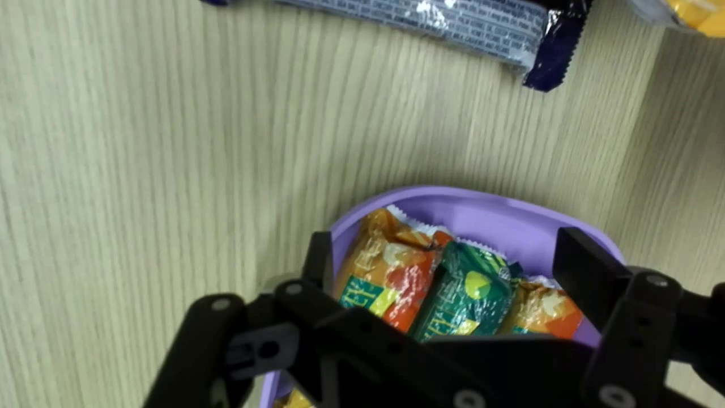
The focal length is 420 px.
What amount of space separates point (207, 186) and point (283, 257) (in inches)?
1.98

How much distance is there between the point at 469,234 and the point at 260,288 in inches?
4.41

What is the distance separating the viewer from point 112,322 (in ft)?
0.658

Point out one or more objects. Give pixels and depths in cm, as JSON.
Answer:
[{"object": "dark-wrapped bar", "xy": [442, 23], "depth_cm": 16.7}, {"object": "purple tray", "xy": [510, 226], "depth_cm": 22.3}, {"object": "larger orange bar", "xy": [391, 266], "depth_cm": 18.7}, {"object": "green-wrapped bar", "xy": [470, 289], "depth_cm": 19.9}]

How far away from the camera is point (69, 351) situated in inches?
7.90

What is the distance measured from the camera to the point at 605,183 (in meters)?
0.233

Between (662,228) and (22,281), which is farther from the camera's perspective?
(662,228)

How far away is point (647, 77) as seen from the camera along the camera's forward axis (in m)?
0.214

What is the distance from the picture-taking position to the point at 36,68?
0.159 metres

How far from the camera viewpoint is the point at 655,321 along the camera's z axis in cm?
9.3

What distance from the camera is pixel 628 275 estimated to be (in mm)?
125

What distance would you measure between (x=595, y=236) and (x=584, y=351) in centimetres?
12.4

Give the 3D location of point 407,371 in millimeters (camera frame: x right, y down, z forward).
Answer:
(8, 31, 78)

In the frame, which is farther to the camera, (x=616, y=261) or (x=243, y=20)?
(x=243, y=20)

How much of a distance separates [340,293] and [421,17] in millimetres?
123

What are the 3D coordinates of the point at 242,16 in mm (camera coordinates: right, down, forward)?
(-49, -76, 167)

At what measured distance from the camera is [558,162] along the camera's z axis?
0.222 m

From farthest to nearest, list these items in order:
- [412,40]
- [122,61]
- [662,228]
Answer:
[662,228], [412,40], [122,61]
